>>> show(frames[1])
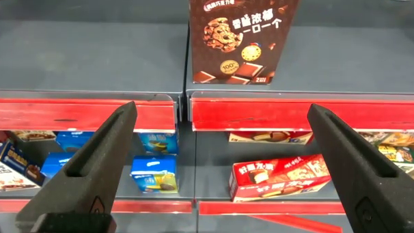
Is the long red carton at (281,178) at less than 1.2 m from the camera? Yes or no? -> Yes
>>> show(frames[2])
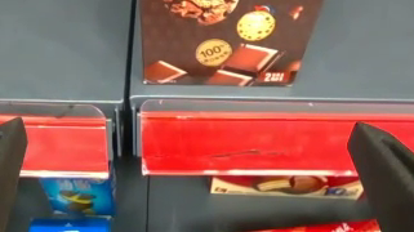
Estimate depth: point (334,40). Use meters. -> 0.295
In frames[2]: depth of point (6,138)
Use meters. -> 0.103
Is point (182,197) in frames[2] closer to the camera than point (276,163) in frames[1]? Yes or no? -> No
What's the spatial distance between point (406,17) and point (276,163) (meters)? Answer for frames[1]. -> 0.351
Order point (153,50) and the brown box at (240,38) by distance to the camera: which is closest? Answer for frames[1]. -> brown box at (240,38)
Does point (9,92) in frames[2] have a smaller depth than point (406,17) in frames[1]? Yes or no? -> Yes
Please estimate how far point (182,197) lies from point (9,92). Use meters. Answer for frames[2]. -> 0.427
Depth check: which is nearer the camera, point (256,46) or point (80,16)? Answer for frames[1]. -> point (256,46)
